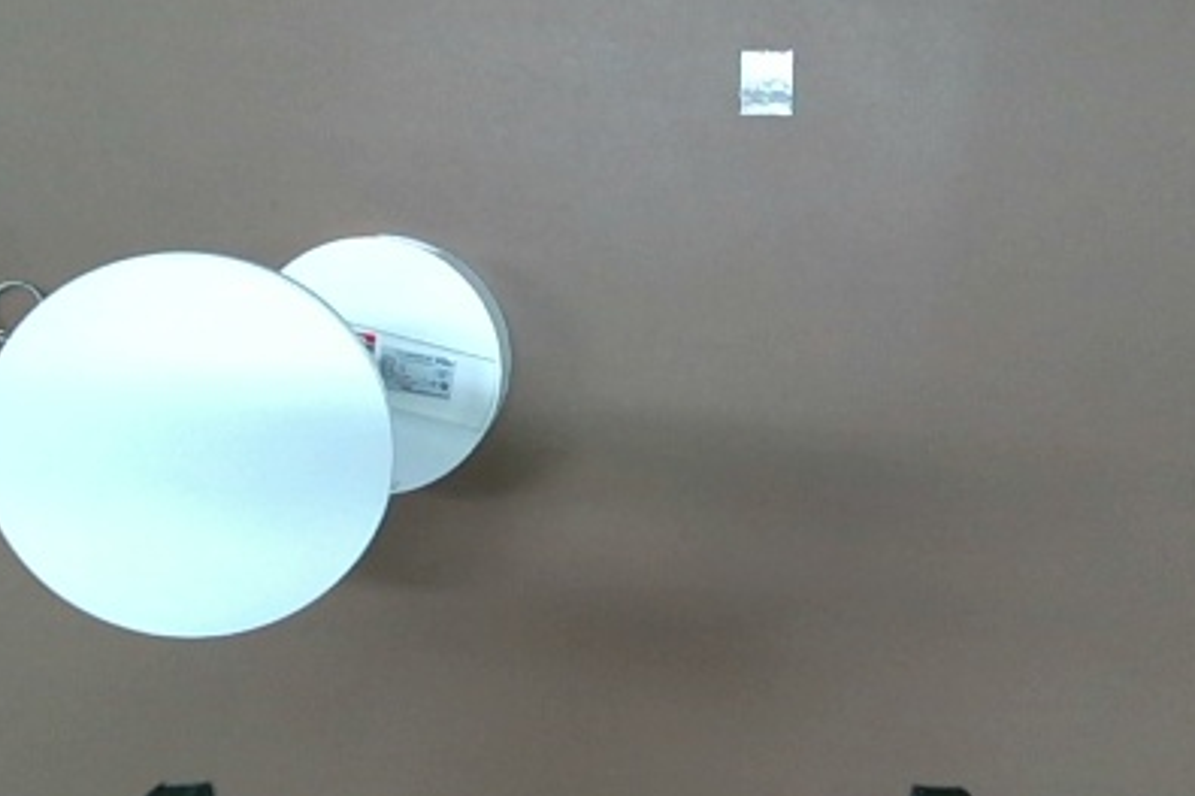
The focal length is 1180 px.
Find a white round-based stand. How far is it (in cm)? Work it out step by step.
Pixel: (431, 325)
Edges: (365, 237), (470, 448)
Size in the image = sqrt((470 - 365)^2 + (448 - 237)^2) = 236 px
Real size ≈ 10.5 cm
Distance from the camera = focal length * real size / size in the image = 1180 * 10.5 / 236 = 52.5 cm
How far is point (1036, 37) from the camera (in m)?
0.538
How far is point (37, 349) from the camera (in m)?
0.331
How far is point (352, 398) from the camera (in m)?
0.347
